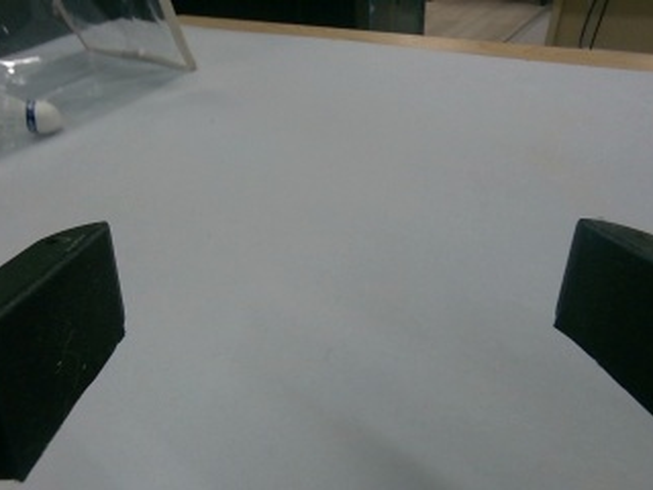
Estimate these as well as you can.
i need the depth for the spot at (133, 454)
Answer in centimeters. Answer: 15.2
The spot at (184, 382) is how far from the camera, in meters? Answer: 0.172
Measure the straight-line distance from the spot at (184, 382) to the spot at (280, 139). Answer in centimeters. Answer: 19.8
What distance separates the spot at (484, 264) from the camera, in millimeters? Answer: 207
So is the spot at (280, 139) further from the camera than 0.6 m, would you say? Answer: no
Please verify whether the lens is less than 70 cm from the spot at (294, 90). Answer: yes
